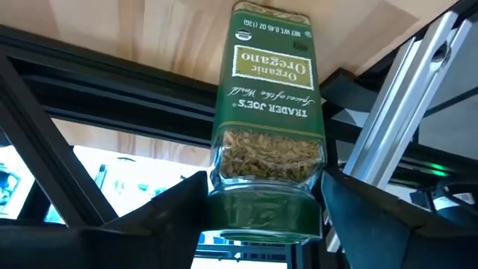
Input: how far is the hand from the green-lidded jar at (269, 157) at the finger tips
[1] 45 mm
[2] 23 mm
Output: [2] 23 mm
